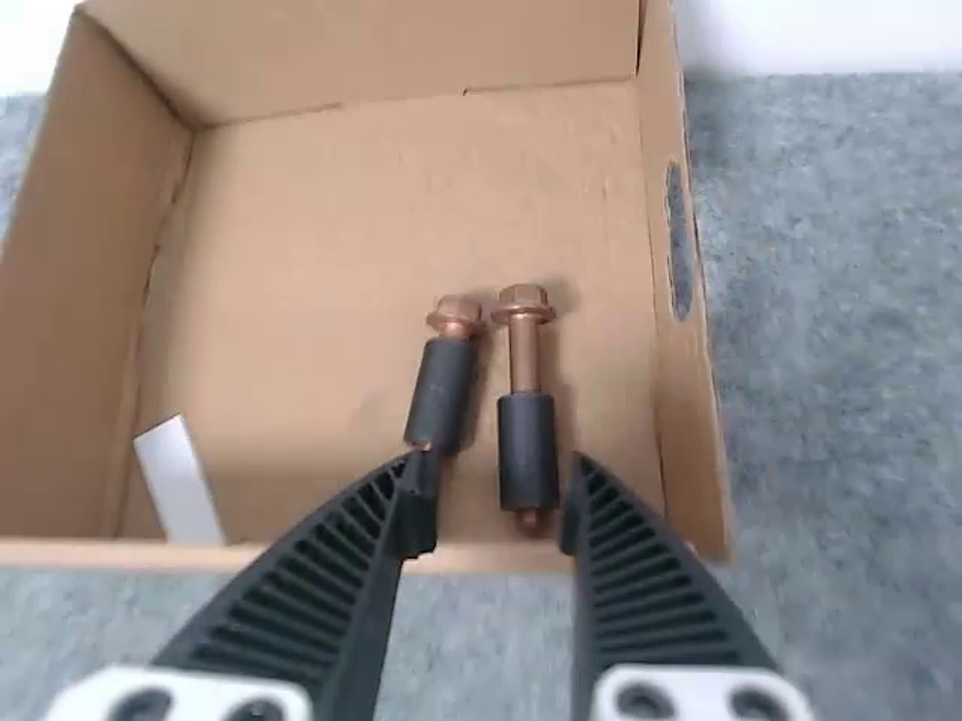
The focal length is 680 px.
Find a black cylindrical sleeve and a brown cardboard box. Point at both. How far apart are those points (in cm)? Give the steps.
Black cylindrical sleeve: pixel (526, 436), depth ~ 20.3 cm
Brown cardboard box: pixel (107, 256), depth ~ 23.3 cm
Difference in the image plane ~ 15.4 cm
Depth difference = 23.3 - 20.3 = 3.0 cm
Straight-line distance = sqrt(difference in the image plane**2 + depth difference**2) = sqrt(15.4**2 + 3.0**2) = 15.7 cm
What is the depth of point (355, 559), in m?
0.100
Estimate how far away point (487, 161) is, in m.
0.251
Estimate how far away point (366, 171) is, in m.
0.257
